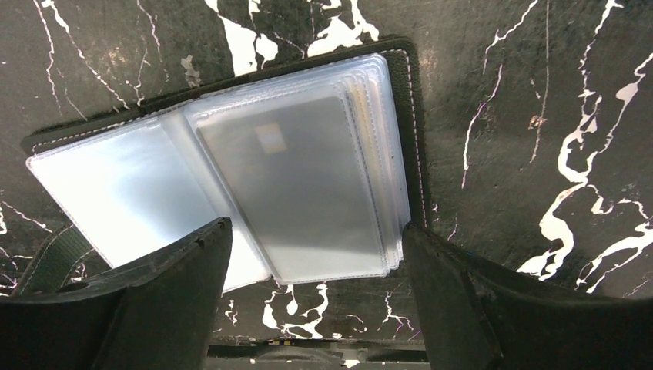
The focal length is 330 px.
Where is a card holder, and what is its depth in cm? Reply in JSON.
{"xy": [318, 233], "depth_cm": 14.1}
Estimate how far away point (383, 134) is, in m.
0.117
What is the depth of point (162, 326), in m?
0.087
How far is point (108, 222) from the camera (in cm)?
14.3
